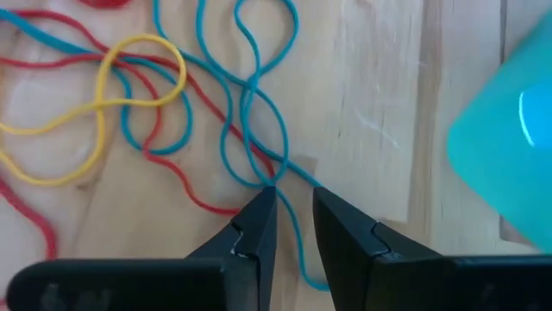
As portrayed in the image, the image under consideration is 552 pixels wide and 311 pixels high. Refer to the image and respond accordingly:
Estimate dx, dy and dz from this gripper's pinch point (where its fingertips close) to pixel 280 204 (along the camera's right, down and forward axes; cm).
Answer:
(-0.8, 0.3, 0.9)

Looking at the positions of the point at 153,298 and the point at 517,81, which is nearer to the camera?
the point at 153,298

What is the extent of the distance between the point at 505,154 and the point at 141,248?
0.137m

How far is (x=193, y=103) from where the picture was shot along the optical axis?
12.3 centimetres

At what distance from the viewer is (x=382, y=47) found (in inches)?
5.45

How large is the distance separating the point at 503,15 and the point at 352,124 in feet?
0.355

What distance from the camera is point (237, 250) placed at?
6.0 centimetres

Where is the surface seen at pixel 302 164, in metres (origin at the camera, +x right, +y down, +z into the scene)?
(0.012, 0.005, 0.123)

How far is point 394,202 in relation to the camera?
0.123m

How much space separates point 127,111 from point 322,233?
0.094 meters

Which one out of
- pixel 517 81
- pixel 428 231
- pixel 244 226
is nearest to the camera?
pixel 244 226

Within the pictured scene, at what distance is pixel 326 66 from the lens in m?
0.133

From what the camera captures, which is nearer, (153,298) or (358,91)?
(153,298)

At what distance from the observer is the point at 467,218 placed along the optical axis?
125 millimetres

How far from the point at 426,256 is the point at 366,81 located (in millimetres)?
93

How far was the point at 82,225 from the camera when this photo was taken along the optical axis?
10.9 centimetres

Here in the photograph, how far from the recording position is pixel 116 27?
127 mm

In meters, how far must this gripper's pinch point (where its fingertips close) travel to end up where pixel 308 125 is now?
0.036

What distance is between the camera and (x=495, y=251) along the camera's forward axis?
0.403ft

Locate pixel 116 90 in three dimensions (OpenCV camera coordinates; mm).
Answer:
(-68, -27, 121)

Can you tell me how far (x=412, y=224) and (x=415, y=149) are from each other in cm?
3.4

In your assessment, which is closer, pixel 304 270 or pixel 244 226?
pixel 244 226

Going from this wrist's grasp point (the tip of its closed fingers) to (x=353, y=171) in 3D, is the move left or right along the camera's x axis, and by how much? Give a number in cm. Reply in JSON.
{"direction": "right", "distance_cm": 2.4}

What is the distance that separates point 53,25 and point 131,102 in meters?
0.053

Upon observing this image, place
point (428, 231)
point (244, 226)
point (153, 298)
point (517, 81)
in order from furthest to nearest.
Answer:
point (428, 231) > point (517, 81) > point (244, 226) > point (153, 298)

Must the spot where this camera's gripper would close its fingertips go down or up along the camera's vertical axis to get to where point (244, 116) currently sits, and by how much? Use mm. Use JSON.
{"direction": "up", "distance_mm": 35}

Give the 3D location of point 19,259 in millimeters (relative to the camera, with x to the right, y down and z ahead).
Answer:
(-96, 40, 105)
